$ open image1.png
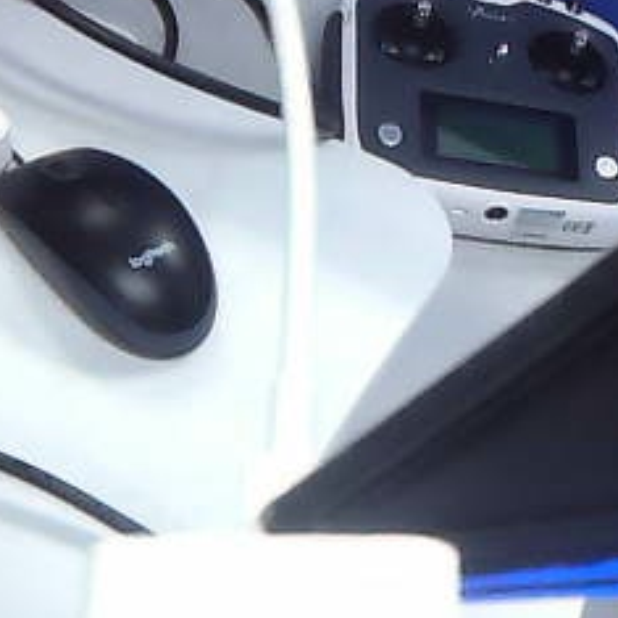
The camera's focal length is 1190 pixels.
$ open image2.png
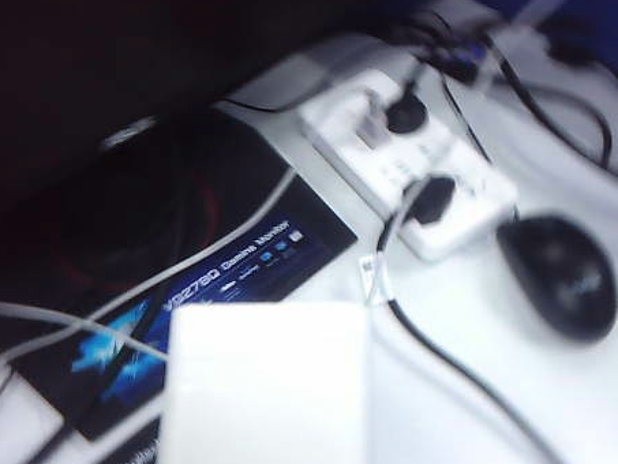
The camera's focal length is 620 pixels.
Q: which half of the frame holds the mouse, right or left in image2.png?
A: Right.
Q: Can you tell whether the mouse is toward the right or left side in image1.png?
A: Left.
